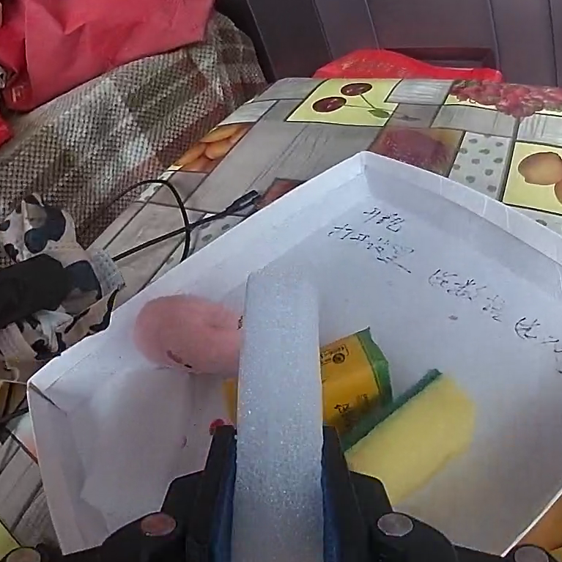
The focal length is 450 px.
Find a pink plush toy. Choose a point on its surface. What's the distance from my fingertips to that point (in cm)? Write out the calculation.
Where the fingertips would meet: at (279, 447), depth ~ 12.9 cm
Pink plush toy: at (189, 333), depth ~ 23.8 cm
Forward = object depth - fingertip depth = 23.8 - 12.9 = 10.9 cm
Right of the fingertips ~ -4.7 cm
Down from the fingertips ~ -3.1 cm
Distance = sqrt(forward**2 + right**2 + down**2) = sqrt(10.9**2 + (-4.7)**2 + (-3.1)**2) = 12.3 cm
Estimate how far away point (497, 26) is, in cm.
55.3
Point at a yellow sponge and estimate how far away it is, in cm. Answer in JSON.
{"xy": [429, 426], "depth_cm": 17.5}
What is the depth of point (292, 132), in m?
0.462
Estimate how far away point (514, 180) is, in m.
0.320
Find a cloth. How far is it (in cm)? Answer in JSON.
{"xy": [91, 6], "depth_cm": 42.8}
